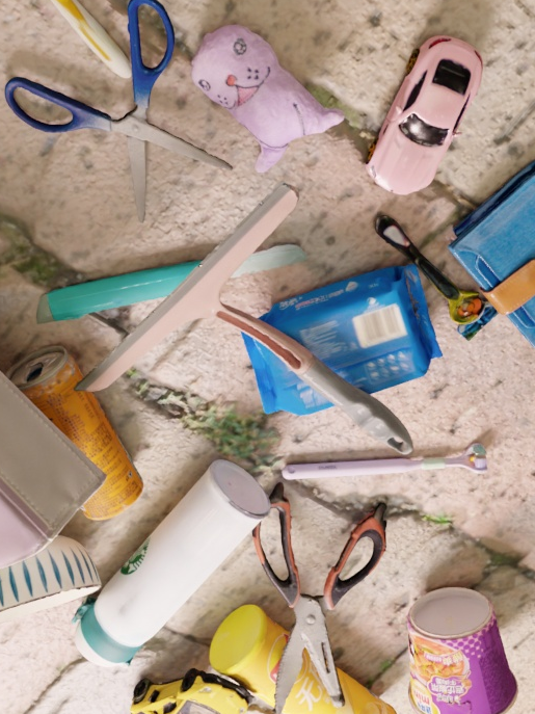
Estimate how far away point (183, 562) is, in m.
0.827
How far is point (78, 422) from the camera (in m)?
0.760
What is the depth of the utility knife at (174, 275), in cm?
75.9
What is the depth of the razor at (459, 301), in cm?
78.4
